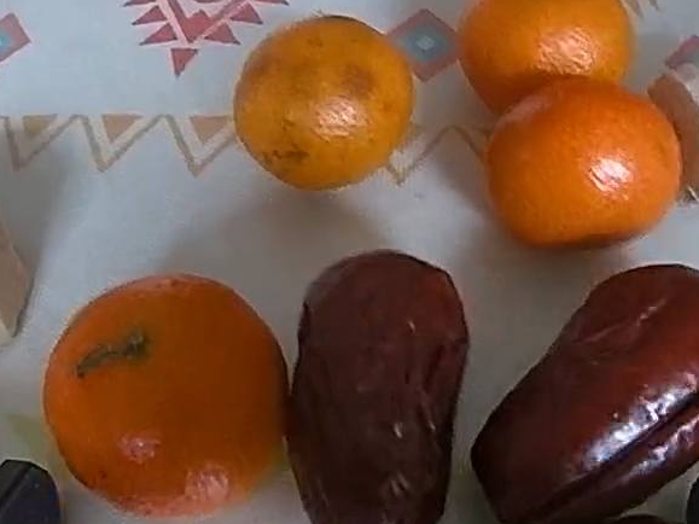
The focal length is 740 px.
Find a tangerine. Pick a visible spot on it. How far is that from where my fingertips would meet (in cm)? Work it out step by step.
Where the fingertips would meet: at (374, 444), depth ≈ 13.1 cm
Tangerine: at (167, 372), depth ≈ 9.3 cm
Ahead = object depth - fingertip depth = 9.3 - 13.1 = -3.8 cm
Right of the fingertips ≈ -2.7 cm
Down from the fingertips ≈ -1.9 cm
Straight-line distance = √(ahead² + right² + down²) = √((-3.8)² + (-2.7)² + (-1.9)²) = 5.0 cm
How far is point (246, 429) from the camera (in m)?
0.097
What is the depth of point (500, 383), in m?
0.125
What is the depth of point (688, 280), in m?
0.103
